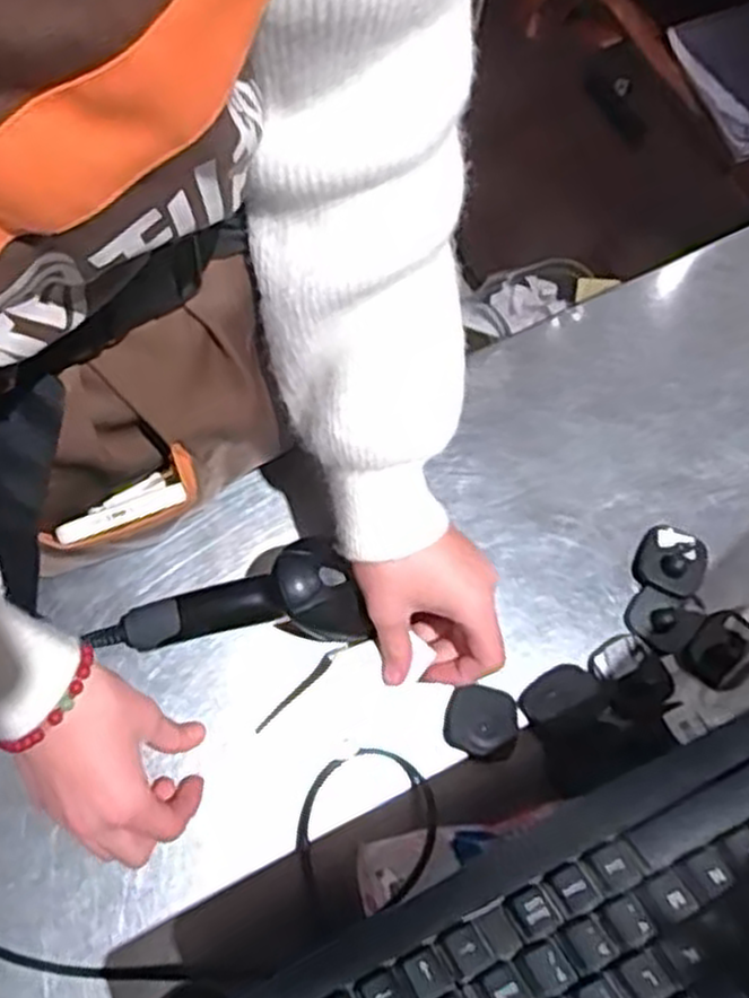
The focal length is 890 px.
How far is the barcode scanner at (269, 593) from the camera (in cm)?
54.7
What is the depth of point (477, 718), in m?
0.53
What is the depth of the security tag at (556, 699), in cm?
54.3
